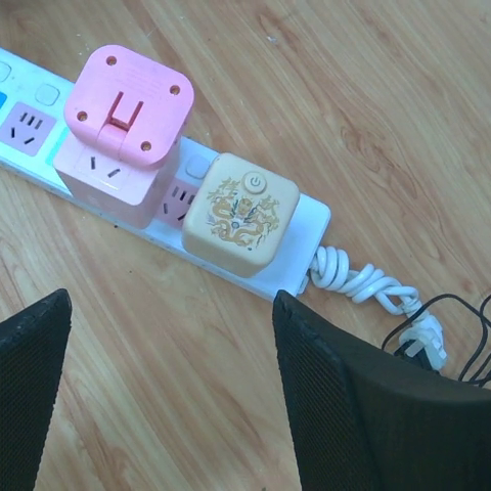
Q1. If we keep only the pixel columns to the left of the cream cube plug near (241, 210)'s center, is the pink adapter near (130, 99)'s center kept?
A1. yes

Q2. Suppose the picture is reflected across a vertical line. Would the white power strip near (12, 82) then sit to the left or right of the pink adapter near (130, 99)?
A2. right

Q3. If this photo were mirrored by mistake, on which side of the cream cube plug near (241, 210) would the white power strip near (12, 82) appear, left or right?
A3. right

